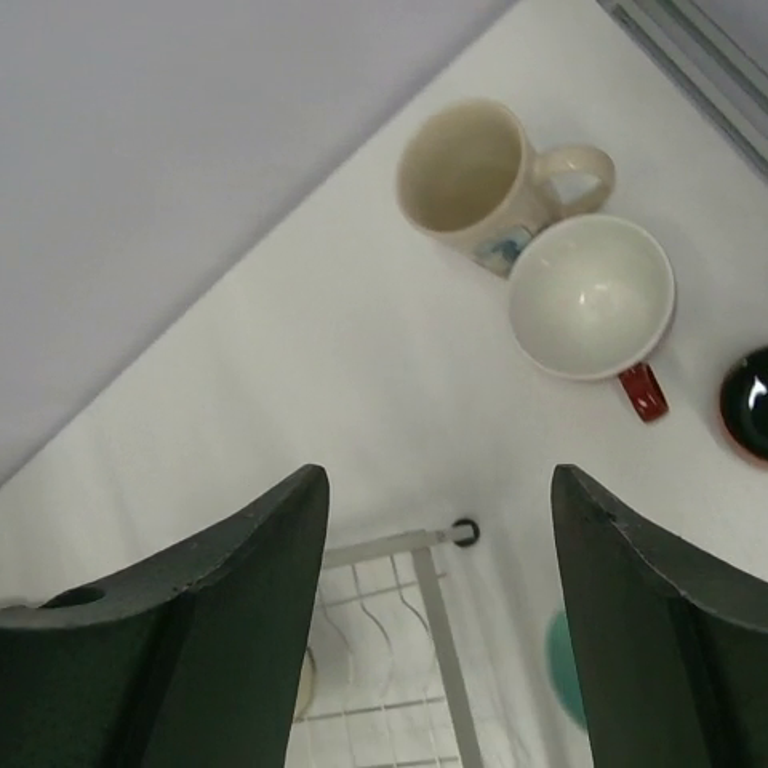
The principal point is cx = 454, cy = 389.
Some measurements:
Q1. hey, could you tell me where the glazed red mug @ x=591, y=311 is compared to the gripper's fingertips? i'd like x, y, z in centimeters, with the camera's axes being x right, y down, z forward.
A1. (10.9, -8.0, 33.2)

